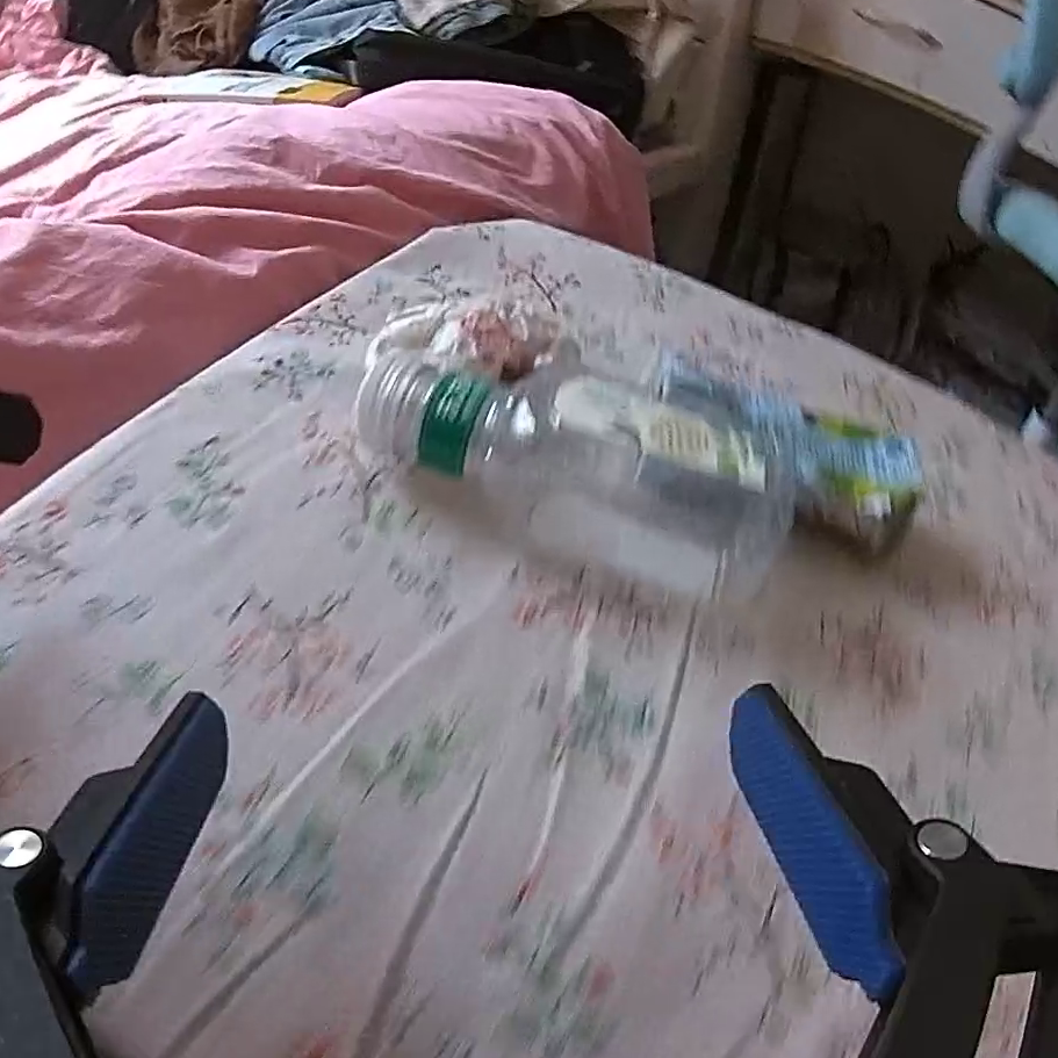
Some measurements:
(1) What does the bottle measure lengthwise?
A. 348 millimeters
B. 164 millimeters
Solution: B.
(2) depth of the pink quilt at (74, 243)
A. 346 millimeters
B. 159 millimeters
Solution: A.
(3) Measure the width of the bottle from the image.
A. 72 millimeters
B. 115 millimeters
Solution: A.
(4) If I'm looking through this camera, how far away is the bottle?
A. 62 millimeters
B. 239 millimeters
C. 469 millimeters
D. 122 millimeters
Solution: B.
